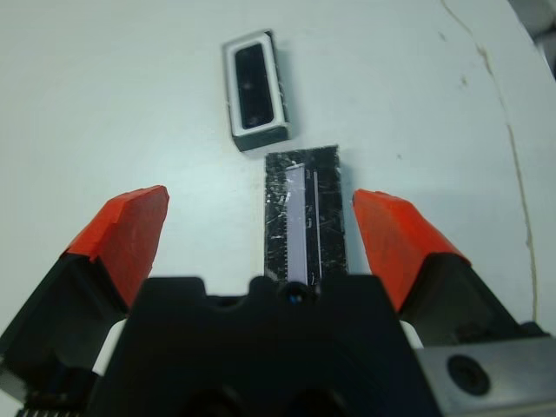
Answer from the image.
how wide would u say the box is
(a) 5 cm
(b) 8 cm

a

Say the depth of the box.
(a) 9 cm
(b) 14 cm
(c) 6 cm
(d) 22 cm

d

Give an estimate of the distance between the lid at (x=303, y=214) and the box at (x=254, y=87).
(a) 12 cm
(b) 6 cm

a

